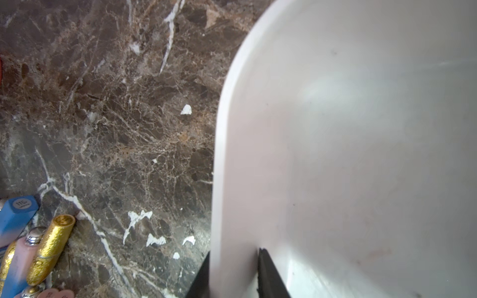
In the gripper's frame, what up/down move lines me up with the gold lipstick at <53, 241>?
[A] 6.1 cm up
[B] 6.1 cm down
B
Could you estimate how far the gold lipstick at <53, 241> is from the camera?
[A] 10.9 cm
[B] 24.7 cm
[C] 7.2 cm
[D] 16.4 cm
D
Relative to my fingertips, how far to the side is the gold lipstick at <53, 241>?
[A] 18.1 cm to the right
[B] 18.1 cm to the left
B
